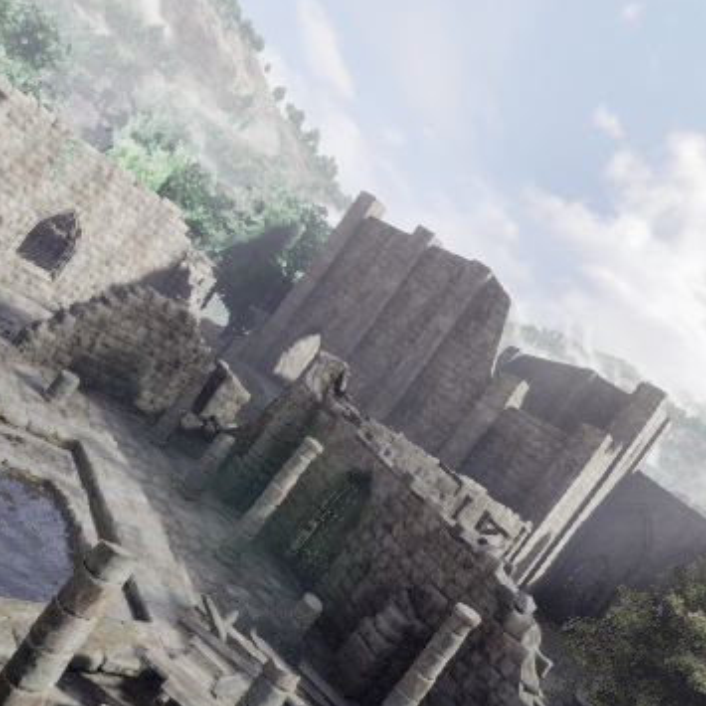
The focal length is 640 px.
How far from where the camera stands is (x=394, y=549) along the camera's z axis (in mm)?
16820

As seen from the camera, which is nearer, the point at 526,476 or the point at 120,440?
the point at 120,440

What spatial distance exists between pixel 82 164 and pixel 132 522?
20362mm

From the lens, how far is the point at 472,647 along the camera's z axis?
1387 centimetres

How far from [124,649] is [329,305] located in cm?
2824

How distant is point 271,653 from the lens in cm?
1379

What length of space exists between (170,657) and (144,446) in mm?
11116

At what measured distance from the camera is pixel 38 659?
7.54 meters

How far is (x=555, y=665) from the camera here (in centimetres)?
2685

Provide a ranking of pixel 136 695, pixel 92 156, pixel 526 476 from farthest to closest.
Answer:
pixel 92 156
pixel 526 476
pixel 136 695

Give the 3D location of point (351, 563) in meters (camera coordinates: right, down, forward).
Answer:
(0.00, 5.97, 17.54)

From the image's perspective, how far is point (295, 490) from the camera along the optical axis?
20.7 metres

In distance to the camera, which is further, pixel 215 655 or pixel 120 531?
pixel 120 531

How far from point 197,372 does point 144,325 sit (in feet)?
10.0

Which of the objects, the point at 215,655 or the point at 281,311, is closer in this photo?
the point at 215,655

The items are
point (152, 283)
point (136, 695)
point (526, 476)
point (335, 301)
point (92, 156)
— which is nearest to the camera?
point (136, 695)

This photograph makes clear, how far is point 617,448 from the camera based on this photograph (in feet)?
100

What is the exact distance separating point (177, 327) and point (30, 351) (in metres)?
4.64

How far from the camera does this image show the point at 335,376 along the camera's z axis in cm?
2310

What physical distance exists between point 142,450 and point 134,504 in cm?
535

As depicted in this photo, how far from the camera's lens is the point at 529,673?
13.1 meters

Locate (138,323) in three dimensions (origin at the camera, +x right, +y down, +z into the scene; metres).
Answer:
(-7.31, -0.86, 24.18)

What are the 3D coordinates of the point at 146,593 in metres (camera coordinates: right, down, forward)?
(-4.06, 4.90, 13.13)
